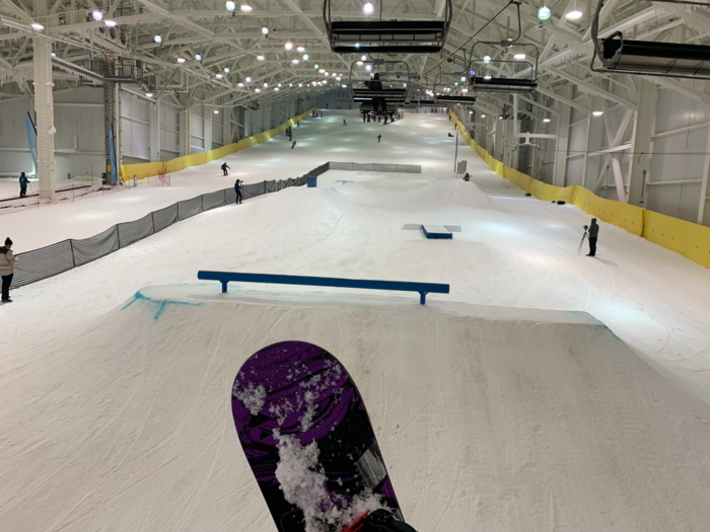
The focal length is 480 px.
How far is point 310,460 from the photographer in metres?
3.78

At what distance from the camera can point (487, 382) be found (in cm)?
512

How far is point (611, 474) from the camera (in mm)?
4254

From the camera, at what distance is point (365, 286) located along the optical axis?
22.9 ft

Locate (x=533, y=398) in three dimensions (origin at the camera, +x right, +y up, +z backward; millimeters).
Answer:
(1854, -1384, -4961)

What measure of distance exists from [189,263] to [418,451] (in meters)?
9.90

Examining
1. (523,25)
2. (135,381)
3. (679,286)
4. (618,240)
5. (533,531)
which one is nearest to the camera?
(533,531)

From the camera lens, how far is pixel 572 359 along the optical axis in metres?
5.41

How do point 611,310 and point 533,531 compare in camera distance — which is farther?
point 611,310

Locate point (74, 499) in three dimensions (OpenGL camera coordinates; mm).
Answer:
(-2412, -2006, -4098)

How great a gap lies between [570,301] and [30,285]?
12020mm

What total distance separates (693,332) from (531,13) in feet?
40.9

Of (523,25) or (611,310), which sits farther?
(523,25)

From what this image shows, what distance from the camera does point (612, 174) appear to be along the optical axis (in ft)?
78.5

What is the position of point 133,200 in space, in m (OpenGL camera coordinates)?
(-10.44, 3.11, -22.45)

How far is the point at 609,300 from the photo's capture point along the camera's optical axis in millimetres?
10375

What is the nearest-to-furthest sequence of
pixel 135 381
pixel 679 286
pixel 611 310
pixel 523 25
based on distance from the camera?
pixel 135 381, pixel 611 310, pixel 679 286, pixel 523 25

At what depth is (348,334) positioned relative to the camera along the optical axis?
579 centimetres

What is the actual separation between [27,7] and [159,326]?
22.6m

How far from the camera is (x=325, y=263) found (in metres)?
12.6

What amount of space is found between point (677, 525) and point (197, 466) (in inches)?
161

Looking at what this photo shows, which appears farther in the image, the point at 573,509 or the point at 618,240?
the point at 618,240

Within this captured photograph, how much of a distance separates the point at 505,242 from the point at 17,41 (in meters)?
28.4
